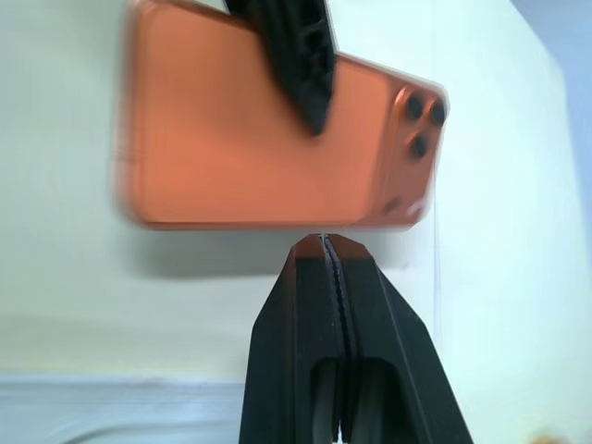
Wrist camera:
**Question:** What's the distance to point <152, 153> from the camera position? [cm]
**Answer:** 11.7

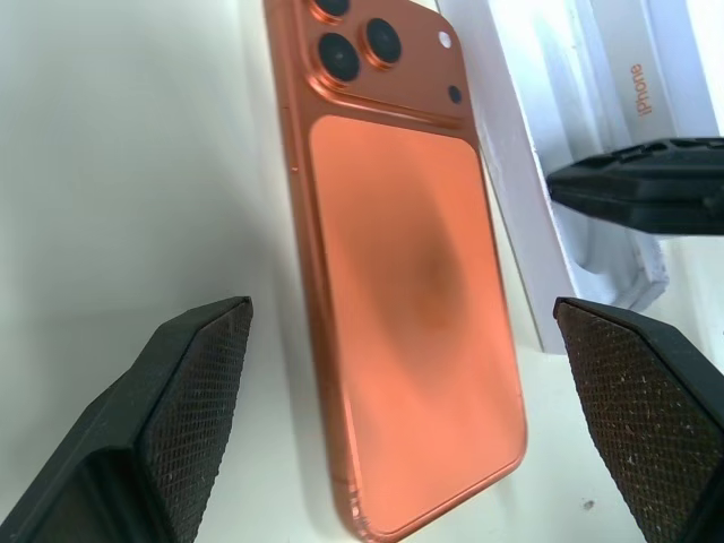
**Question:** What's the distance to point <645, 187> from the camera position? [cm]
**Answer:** 15.1

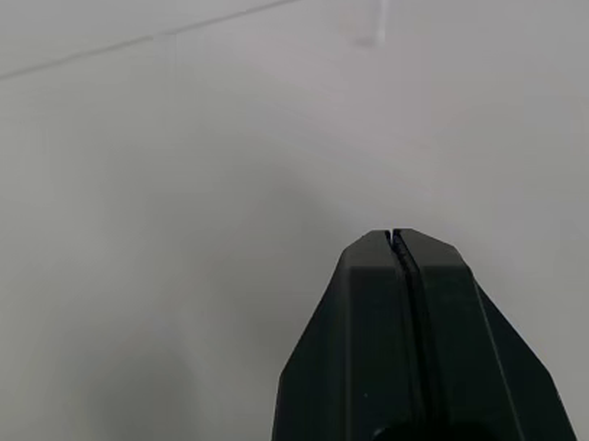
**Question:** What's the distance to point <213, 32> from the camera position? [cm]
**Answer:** 23.0

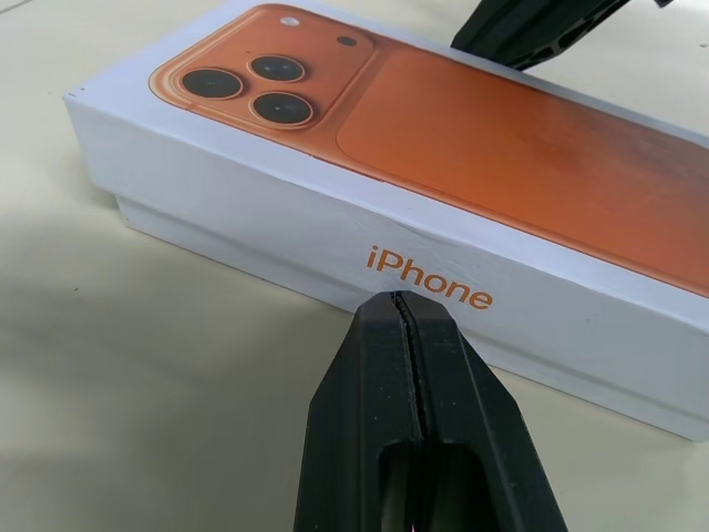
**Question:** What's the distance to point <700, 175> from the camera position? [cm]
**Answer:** 12.5

